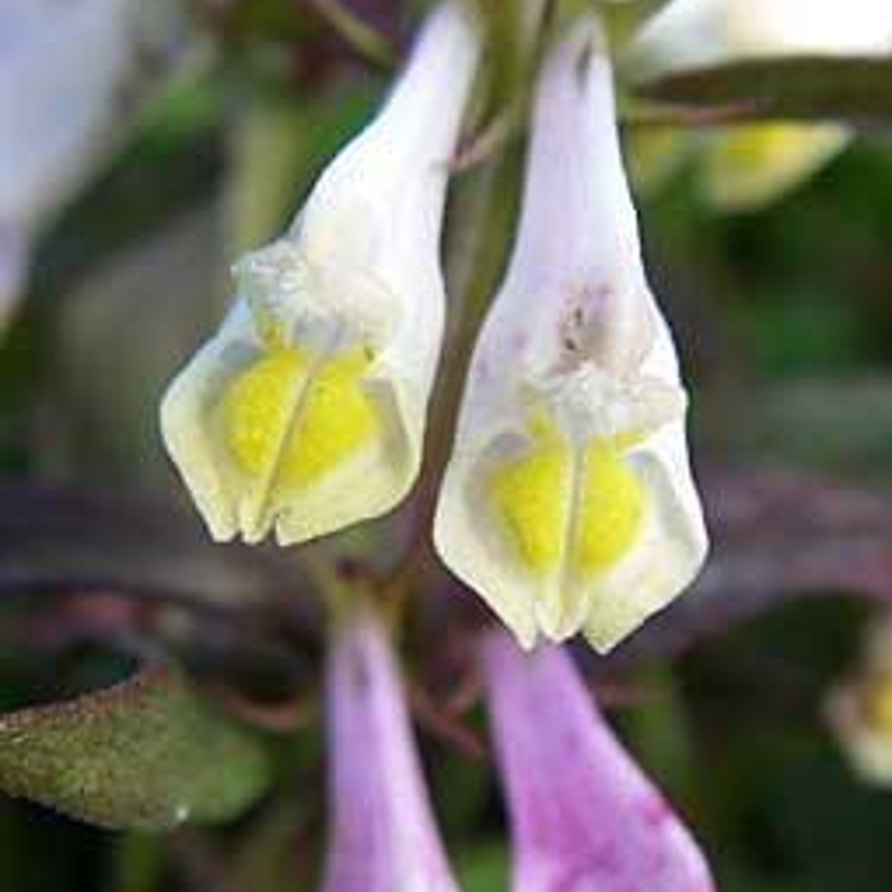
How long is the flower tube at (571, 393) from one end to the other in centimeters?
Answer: 1.6 centimeters
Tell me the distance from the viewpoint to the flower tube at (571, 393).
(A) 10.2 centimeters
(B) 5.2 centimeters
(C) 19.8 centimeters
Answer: A
